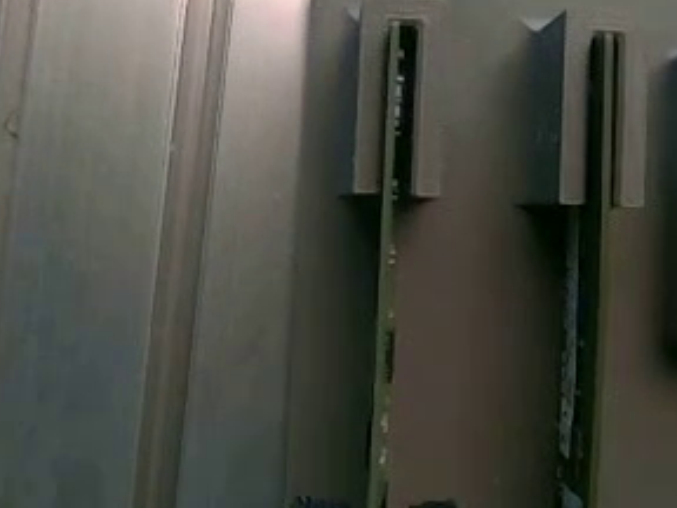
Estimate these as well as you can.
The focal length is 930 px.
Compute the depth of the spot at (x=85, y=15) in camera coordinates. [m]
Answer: 0.188 metres
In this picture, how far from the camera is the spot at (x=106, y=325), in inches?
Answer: 7.5 inches
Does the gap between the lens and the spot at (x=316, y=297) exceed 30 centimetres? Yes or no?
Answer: no
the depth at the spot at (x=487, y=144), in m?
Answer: 0.185 metres
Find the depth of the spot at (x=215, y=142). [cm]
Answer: 18.9 centimetres
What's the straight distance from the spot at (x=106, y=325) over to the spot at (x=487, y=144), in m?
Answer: 0.085 metres
